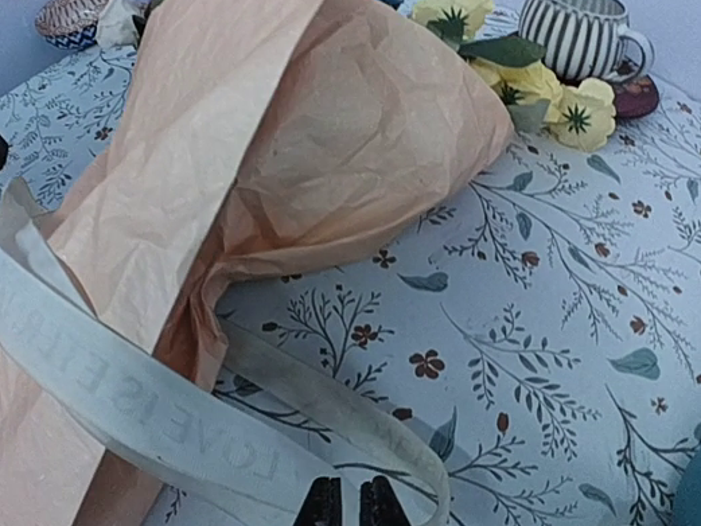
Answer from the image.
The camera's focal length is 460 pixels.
What is the distance between the camera and point (482, 261)?
[A] 122 millimetres
[B] 258 millimetres
[C] 549 millimetres
[D] 1165 millimetres
B
What's the depth to point (429, 93)?
[A] 126 millimetres
[B] 226 millimetres
[C] 404 millimetres
[D] 722 millimetres
B
Quick one: depth of point (526, 507)?
[A] 84 millimetres
[B] 177 millimetres
[C] 19 millimetres
[D] 40 millimetres
B
